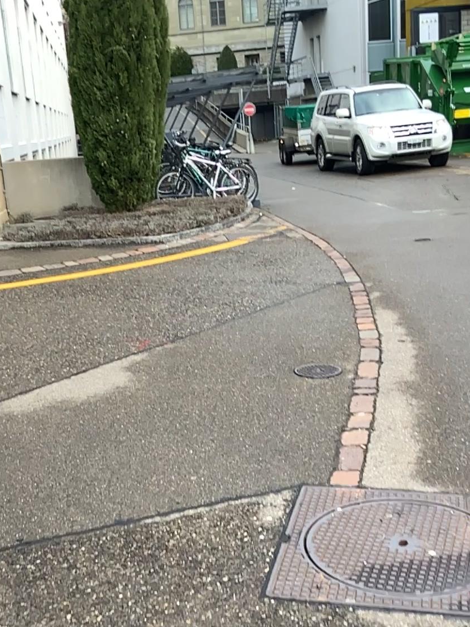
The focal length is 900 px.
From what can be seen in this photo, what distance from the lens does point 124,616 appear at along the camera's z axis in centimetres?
263

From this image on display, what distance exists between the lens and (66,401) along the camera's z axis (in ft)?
14.7

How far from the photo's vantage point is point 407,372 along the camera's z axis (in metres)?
4.68

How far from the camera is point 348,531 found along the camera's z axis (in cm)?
310

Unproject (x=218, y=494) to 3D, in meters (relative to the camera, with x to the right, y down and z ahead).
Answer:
(-0.07, 0.70, 3.41)

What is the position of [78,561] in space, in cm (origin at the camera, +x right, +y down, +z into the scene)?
(-52, 83, 296)

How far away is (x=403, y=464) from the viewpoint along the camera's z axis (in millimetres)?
3652

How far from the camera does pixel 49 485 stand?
3.51 m

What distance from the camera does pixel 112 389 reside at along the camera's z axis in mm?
4694

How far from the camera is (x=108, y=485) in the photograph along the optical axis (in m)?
3.50

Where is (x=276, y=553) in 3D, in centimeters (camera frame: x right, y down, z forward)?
(14, 81, 298)

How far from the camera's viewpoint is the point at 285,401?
4332 millimetres
